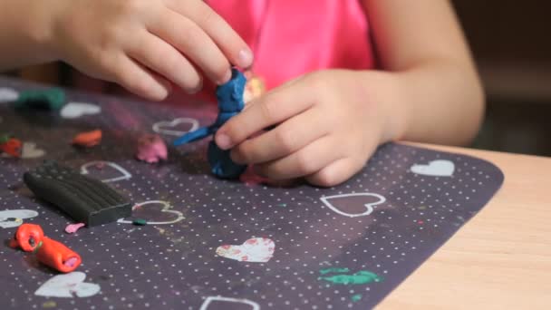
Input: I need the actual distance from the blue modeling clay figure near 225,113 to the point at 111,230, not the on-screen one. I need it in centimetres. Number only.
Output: 11.9
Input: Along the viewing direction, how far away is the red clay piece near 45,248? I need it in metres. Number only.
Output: 0.577
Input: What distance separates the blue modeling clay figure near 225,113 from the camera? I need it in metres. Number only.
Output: 0.701
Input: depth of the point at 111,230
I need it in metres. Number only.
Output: 0.616
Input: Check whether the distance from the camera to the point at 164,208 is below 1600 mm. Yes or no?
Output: yes
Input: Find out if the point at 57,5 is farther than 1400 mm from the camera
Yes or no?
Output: no
